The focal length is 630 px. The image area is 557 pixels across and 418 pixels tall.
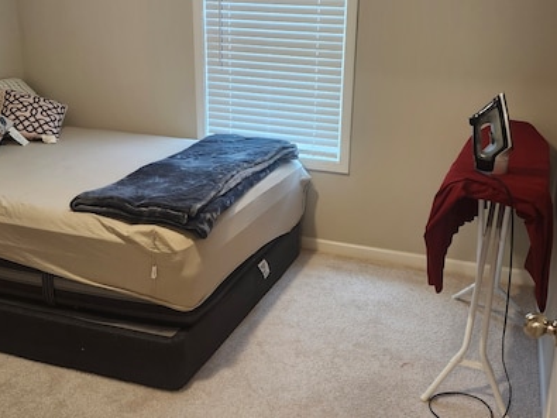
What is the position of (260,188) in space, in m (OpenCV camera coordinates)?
(-0.08, -0.09, 2.87)

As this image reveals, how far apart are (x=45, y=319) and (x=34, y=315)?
0.05 m

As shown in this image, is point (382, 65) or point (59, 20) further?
point (59, 20)

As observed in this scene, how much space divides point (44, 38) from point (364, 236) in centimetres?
228

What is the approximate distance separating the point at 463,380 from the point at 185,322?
3.64 ft

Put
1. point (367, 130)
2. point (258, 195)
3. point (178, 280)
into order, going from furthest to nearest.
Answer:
point (367, 130), point (258, 195), point (178, 280)

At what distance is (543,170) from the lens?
7.04 feet

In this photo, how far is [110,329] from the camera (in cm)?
238

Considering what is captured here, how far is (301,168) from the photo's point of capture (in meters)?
3.41

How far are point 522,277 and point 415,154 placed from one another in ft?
2.82

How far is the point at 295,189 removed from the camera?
3.29 meters

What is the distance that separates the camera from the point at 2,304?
2545 mm

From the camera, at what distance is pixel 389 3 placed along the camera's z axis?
3126 millimetres

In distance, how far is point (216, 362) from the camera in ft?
8.42

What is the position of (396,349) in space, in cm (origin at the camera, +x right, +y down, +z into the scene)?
(51, 60, 267)

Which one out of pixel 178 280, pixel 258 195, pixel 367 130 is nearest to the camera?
pixel 178 280

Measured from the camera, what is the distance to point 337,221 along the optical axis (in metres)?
3.60

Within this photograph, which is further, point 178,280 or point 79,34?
point 79,34

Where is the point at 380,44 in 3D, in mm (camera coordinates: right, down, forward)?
(520, -841, 3198)

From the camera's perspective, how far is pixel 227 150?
3150mm

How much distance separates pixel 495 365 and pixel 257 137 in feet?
5.62

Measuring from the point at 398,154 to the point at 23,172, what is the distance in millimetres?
1862

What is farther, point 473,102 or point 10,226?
point 473,102
